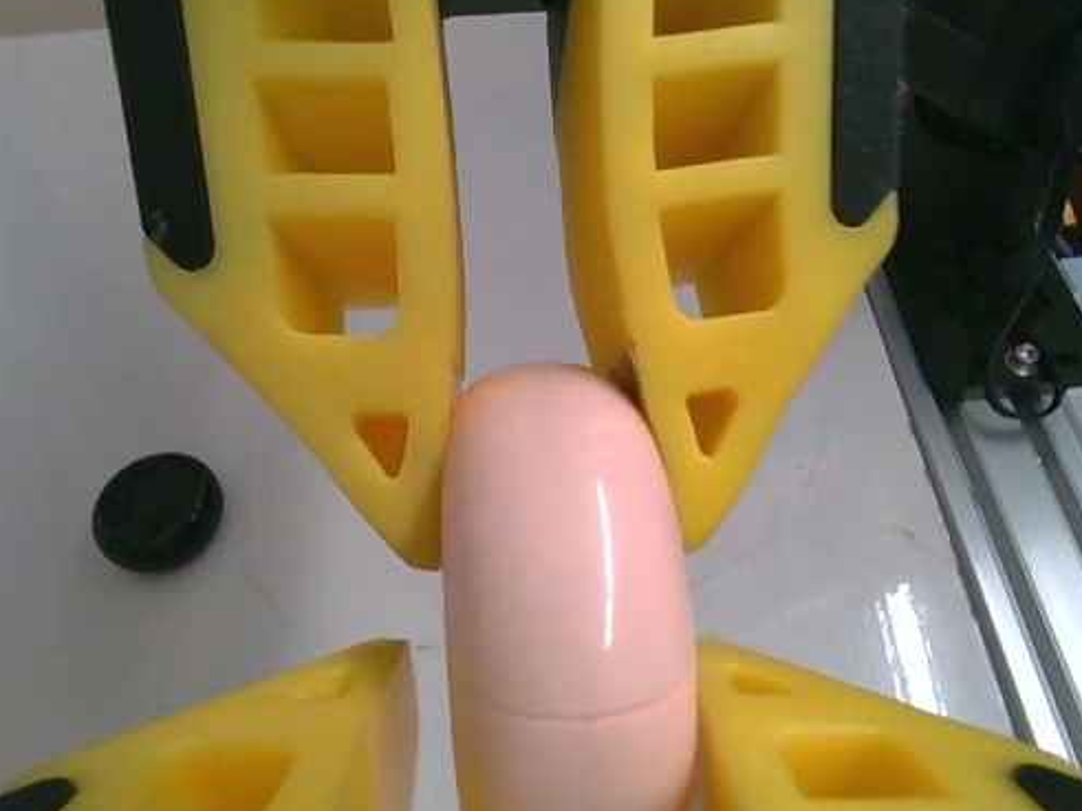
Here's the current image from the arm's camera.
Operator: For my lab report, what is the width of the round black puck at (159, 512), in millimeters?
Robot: 48 mm
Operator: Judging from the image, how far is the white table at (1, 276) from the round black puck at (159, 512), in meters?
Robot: 0.206 m
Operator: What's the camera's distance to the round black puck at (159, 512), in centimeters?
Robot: 33.0 cm
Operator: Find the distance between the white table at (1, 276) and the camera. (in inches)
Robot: 17.6 in
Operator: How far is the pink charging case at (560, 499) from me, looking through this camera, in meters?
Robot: 0.070 m
